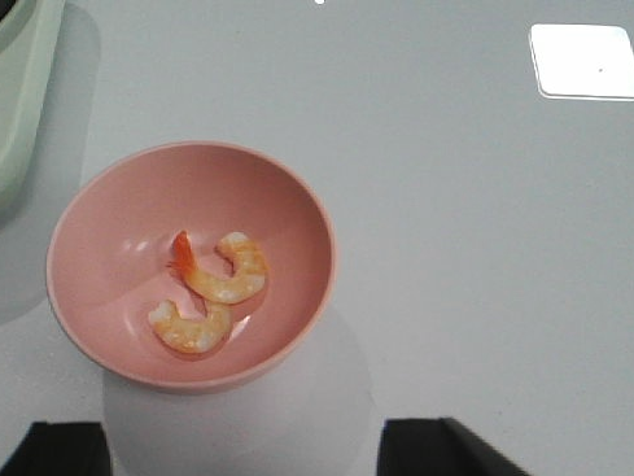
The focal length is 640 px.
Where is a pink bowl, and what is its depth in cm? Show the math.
Pixel: (205, 188)
Edge pixels: (64, 214), (318, 315)
Apparent size = √((318 - 64)² + (315 - 214)²) = 273 px
Actual size ≈ 13.1 cm
Depth = focal length × actual size / apparent size = 640 × 13.1 / 273 = 30.7 cm
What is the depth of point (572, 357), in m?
0.330
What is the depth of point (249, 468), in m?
0.309
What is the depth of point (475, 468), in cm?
9.4
